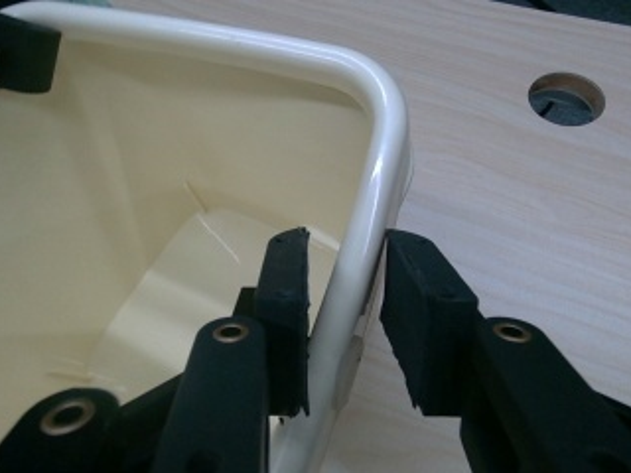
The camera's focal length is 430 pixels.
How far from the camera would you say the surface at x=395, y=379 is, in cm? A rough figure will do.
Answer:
Around 23 cm.
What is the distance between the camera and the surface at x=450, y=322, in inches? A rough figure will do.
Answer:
Around 3 in.
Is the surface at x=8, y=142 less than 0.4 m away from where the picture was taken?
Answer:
Yep.
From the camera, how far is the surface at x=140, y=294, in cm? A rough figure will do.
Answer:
Around 27 cm.
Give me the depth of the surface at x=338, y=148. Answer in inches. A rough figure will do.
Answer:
Around 7 in.
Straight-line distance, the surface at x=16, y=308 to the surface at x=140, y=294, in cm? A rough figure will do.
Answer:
Around 8 cm.
